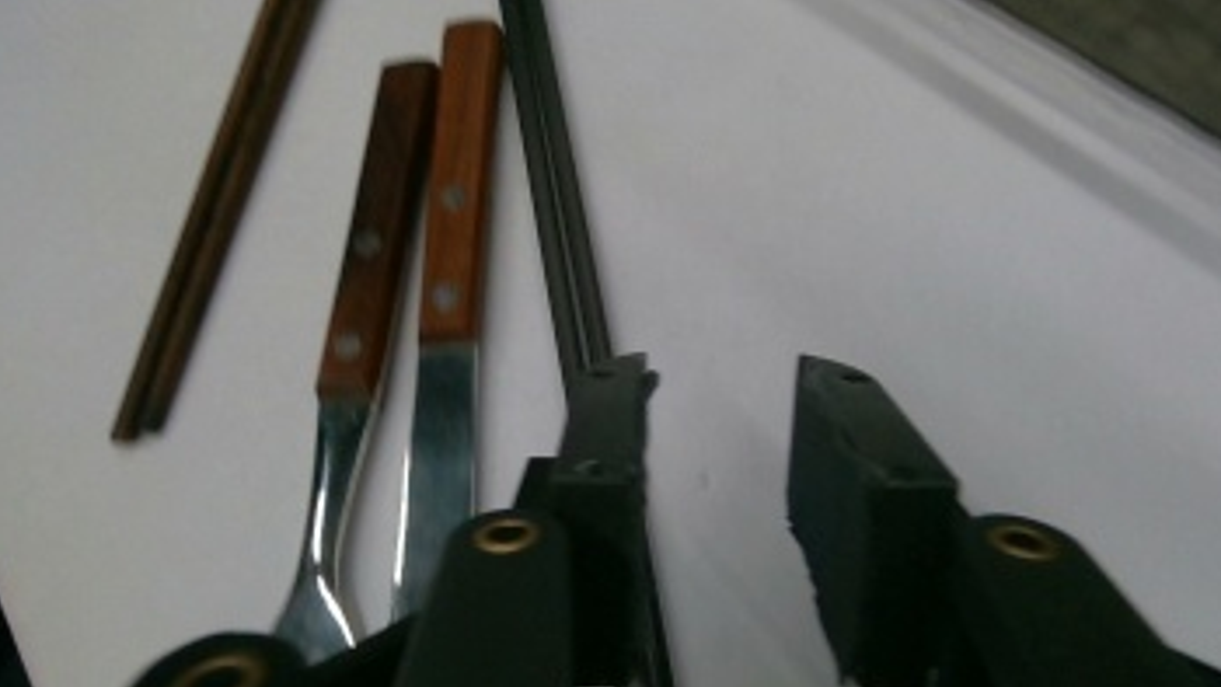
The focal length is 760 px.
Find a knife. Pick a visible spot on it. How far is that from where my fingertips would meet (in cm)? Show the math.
Where the fingertips would meet: pixel (704, 403), depth ≈ 11.2 cm
Knife: pixel (437, 503), depth ≈ 14.7 cm
Forward = object depth - fingertip depth = 14.7 - 11.2 = 3.5 cm
Right of the fingertips ≈ -4.9 cm
Down from the fingertips ≈ 2.2 cm
Total distance = √(forward² + right² + down²) = √(3.5² + (-4.9)² + 2.2²) = 6.4 cm
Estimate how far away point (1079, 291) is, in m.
0.154
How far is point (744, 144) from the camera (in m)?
0.183
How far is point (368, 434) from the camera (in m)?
0.158
